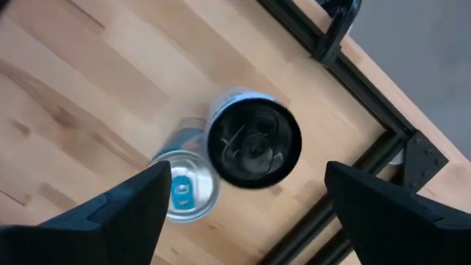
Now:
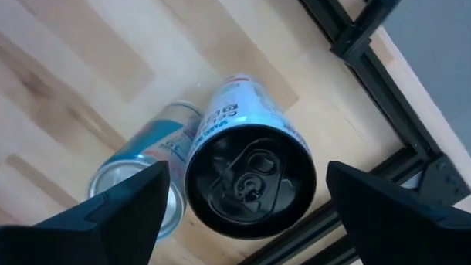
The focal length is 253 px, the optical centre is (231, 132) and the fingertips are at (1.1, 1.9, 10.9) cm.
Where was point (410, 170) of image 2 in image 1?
[393, 149]
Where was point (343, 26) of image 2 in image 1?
[317, 38]
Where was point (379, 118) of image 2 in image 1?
[360, 109]
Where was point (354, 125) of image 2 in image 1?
[340, 118]
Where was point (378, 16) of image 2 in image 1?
[343, 27]
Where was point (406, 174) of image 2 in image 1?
[391, 153]
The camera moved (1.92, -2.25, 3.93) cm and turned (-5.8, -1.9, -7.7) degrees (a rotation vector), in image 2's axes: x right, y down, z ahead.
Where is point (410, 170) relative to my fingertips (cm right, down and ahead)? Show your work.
In image 1: (393, 149)
Lens distortion: small
Corrected for the turn = (393, 149) rotated by (5.8, 1.9, 7.7) degrees = (402, 146)
Disparity in y = 146 - 170 = -24 px
Pixels from centre = 146 - 132 = 14 px
Depth = (focal length × move down - pixels from centre × move ahead) / disparity = (253 × (-2.25) - 14 × 3.93) / (-24) = (-569.25 - 55.02) / (-24) = -624.27 / (-24) = 26.0 cm
Right of the camera ≈ 18.6 cm
Down from the camera ≈ 3.9 cm
Offset = (right, down, depth) - fingertips = (18.6, 3.9, 26.0) - (1.1, 1.9, 10.9) = (17.5, 2.0, 15.1) cm
Between the fingers? no
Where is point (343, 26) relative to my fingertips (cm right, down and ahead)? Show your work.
In image 1: (317, 38)
Lens distortion: small
Corrected for the turn = (317, 38) rotated by (5.8, 1.9, 7.7) degrees = (345, 20)
Disparity in y = 20 - 26 = -6 px, too small to triangulate
Depth ≈ 21.6 cm
Right of the camera = (x - centre x) × depth / focal length = (343 - 231) × 21.6 / 253 = 9.6 cm
Down from the camera = (y - centre y) × depth / focal length = (26 - 132) × 21.6 / 253 = -9.0 cm
Offset = (right, down, depth) - fingertips = (9.6, -9.0, 21.6) - (1.1, 1.9, 10.9) = (8.5, -10.9, 10.7) cm
Between the fingers? no
